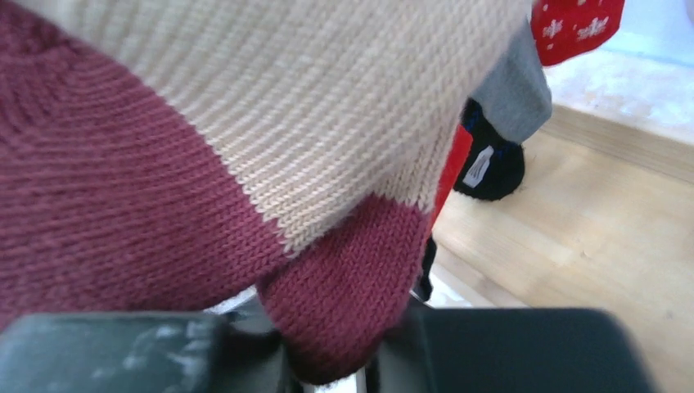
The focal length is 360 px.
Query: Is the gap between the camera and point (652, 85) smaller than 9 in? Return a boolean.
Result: false
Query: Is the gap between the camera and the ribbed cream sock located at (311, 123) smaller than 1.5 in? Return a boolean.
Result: false
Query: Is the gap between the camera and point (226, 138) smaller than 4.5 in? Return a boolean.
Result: true
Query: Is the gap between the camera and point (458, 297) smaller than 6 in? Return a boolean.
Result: false
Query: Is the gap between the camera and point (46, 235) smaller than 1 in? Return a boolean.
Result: false
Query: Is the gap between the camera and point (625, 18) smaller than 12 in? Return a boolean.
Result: false
